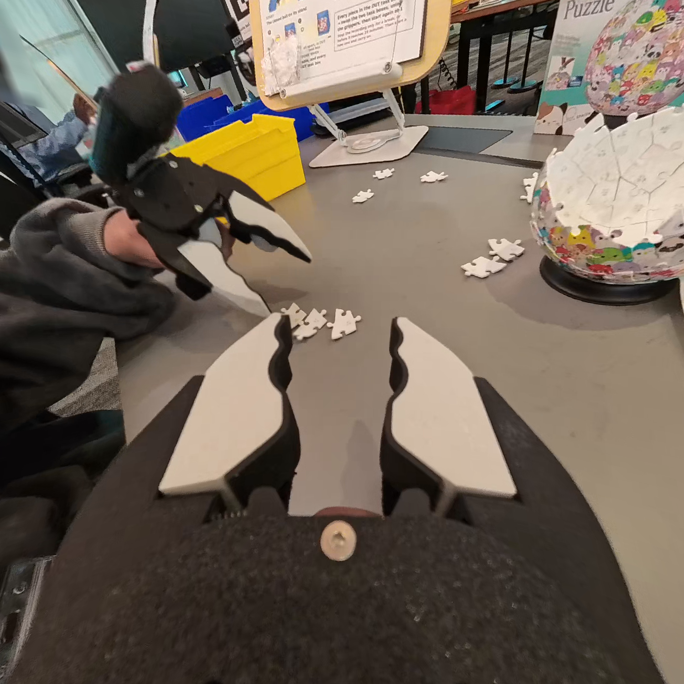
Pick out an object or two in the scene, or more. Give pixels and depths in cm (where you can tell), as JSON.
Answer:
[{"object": "yellow bin", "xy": [255, 155], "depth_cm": 49.0}, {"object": "blue bin", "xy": [207, 114]}, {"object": "puzzle box", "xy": [577, 63], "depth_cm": 37.8}, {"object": "black stand", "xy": [592, 285], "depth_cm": 23.3}, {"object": "half-built puzzle ball", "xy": [607, 229], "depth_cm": 18.1}]

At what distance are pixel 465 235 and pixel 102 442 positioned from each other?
0.48 m

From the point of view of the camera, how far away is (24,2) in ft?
9.88

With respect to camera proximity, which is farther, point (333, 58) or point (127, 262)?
point (333, 58)

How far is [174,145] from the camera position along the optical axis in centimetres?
88.9

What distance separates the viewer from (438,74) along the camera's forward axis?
309.5 cm

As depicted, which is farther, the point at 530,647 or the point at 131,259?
the point at 131,259

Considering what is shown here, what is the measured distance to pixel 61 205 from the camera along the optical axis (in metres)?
0.29

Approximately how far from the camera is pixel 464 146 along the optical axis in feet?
1.62

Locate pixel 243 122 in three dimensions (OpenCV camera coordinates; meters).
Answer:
(-0.232, -0.519, 0.679)

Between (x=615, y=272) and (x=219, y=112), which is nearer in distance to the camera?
(x=615, y=272)

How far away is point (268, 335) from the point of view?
0.358 ft

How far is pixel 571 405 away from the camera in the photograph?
18.6 centimetres

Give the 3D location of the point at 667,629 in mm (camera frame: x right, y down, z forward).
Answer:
(136, 120, 120)

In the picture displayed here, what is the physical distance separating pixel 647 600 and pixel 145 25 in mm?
2825

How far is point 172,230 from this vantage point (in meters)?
0.23

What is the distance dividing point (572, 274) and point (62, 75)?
1296mm

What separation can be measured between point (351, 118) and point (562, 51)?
1.495 ft
